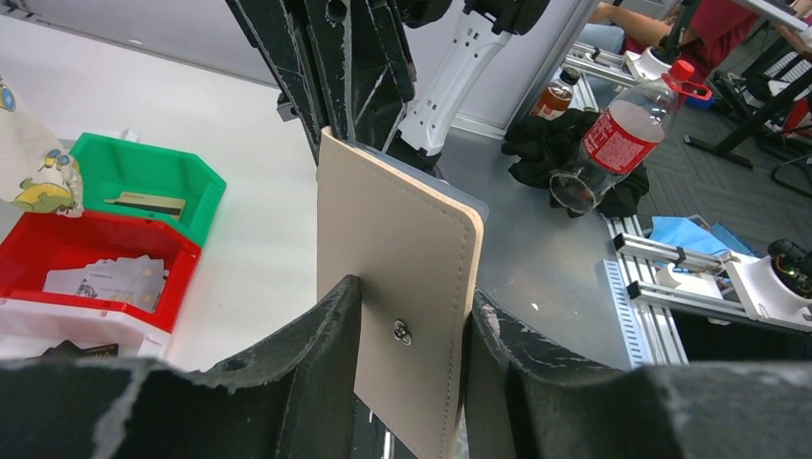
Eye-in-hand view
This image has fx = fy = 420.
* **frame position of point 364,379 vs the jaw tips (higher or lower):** Lower.
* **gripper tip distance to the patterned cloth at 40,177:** 0.417 m.
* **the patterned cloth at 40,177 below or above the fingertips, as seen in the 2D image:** Above.
